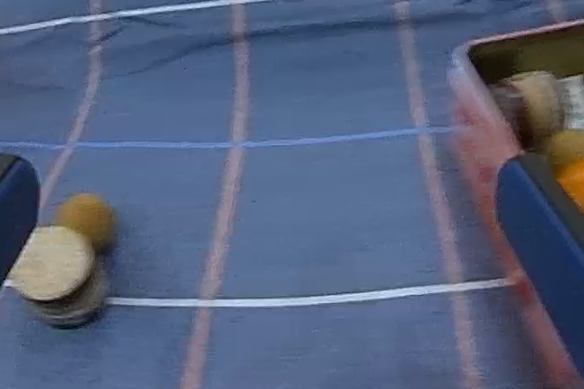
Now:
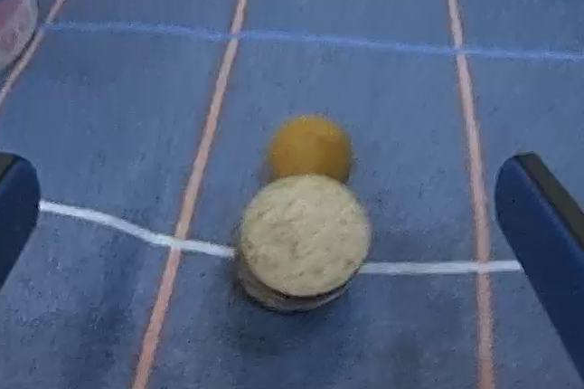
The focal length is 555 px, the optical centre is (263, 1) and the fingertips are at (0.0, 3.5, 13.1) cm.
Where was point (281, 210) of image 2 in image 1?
[35, 247]
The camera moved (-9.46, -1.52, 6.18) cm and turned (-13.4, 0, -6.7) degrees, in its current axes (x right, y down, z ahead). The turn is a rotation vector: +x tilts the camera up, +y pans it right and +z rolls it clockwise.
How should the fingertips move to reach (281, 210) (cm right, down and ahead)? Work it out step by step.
Match in image 1: (35, 247)
Lens distortion: too large to triangulate
Estimated depth ≈ 12.9 cm
Right of the camera ≈ 0.4 cm
Down from the camera ≈ 5.1 cm
Offset = (right, down, depth) - fingertips = (0.4, 5.1, 12.9) - (0.0, 3.5, 13.1) = (0.4, 1.6, -0.2) cm
Between the fingers? maybe
